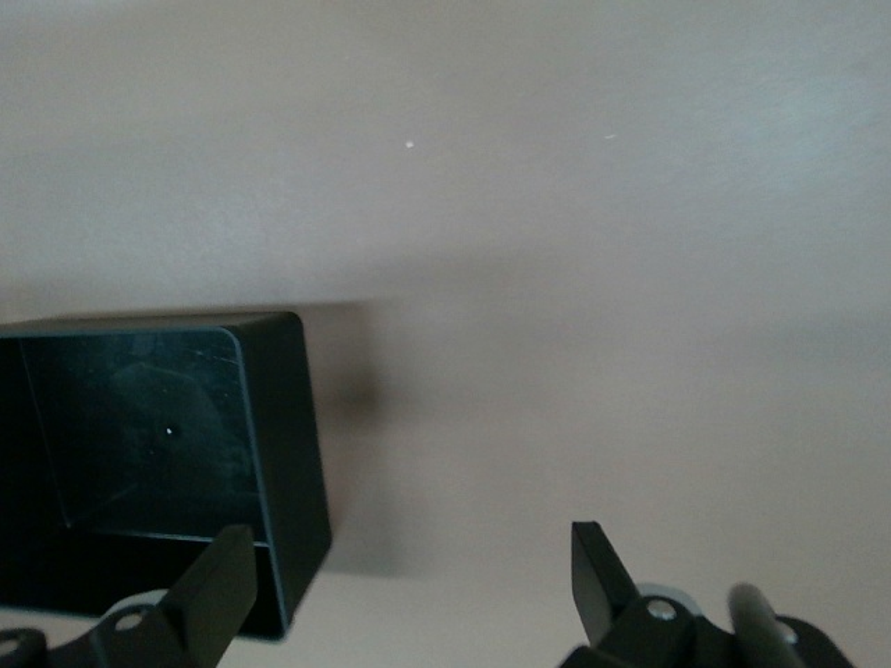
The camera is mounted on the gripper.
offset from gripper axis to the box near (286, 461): 10cm to the left, 6cm down
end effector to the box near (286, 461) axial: 22cm
